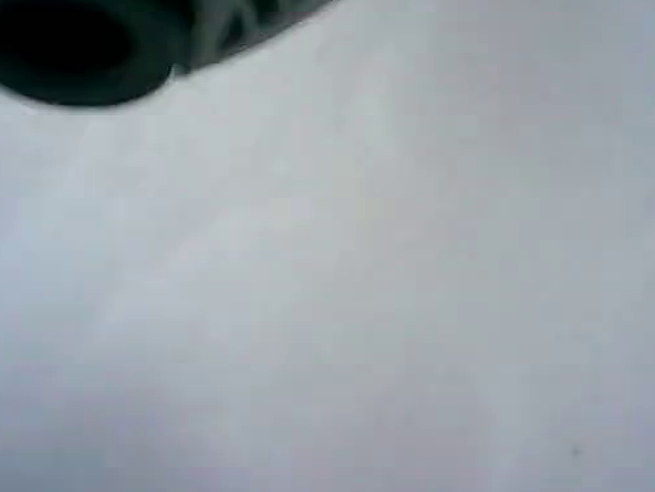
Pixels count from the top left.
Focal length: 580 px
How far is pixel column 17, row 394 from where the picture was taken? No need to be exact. The camera is 0.22 metres from pixel column 17, row 394.
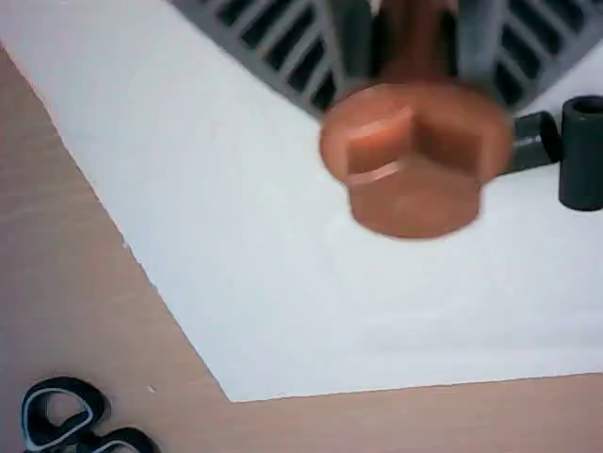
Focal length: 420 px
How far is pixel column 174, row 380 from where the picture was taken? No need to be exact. The camera is 0.26 metres from pixel column 174, row 380.
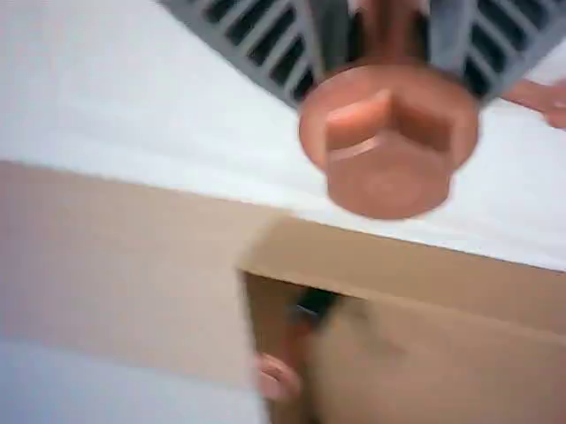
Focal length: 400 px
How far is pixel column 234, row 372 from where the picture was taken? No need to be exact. The camera is 0.29 metres from pixel column 234, row 372.
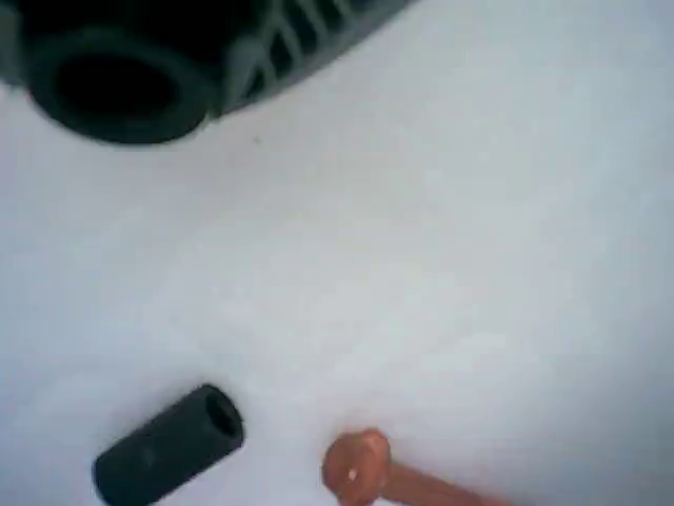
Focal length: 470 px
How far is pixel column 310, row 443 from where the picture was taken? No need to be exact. The camera is 0.19 metres from pixel column 310, row 443.
